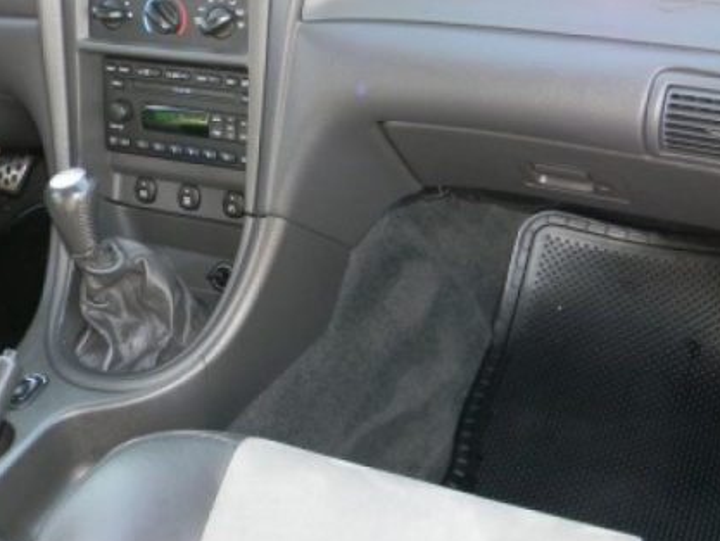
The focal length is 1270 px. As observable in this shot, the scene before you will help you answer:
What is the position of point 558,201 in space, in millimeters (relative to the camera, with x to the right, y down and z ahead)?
(332, -116, 2167)

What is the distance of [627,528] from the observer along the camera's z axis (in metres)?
2.17

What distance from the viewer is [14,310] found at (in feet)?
8.61

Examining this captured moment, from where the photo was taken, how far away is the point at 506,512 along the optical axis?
1.32m

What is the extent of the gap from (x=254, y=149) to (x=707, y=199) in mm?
701

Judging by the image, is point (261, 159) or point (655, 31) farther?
point (261, 159)

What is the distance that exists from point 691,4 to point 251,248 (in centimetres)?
79

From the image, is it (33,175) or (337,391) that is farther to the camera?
(33,175)

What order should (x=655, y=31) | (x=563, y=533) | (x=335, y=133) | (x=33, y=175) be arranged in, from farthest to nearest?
(x=33, y=175), (x=335, y=133), (x=655, y=31), (x=563, y=533)

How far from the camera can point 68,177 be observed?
192cm

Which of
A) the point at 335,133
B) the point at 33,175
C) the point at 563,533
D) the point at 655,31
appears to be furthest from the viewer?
the point at 33,175

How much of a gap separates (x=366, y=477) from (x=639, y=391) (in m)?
1.08

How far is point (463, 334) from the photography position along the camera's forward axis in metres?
2.44

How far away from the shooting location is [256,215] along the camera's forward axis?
82.5 inches

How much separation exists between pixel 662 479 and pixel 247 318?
762 millimetres

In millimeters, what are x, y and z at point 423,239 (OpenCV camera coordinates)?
(122, -60, 2462)

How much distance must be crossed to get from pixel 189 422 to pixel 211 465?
66cm

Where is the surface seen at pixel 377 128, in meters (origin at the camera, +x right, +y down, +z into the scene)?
(0.03, -0.23, 2.06)

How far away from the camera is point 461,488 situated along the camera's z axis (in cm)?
227

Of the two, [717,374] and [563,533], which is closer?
[563,533]

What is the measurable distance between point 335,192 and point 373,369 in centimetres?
38

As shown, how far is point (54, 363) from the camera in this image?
204 cm

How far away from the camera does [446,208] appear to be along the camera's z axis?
2502 mm
